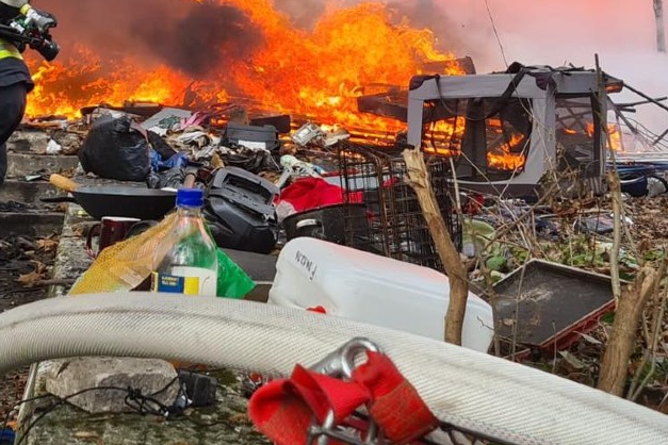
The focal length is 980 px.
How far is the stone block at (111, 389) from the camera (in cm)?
219.3
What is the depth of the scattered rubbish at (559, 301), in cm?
281.4
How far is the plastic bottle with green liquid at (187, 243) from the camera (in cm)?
251.0
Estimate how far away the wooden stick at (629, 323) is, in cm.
160.2
